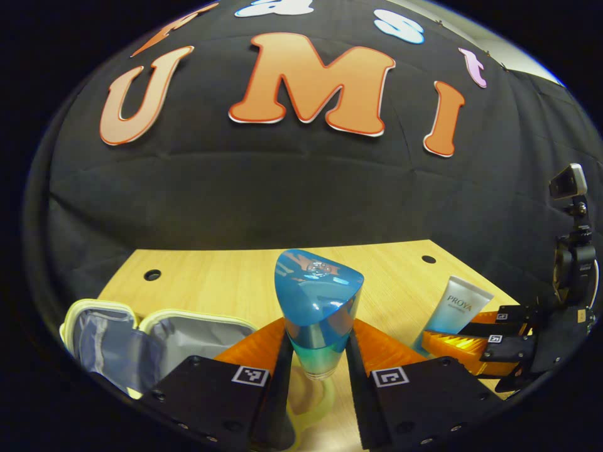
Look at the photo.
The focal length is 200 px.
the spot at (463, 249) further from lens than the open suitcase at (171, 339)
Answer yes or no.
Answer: yes
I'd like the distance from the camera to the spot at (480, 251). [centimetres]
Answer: ~74.1 centimetres
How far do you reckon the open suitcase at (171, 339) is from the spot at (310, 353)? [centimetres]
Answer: ~32.5 centimetres
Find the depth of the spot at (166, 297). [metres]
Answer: ~0.377 metres
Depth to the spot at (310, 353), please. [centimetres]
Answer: ~9.2 centimetres
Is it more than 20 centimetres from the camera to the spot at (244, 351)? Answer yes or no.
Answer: no
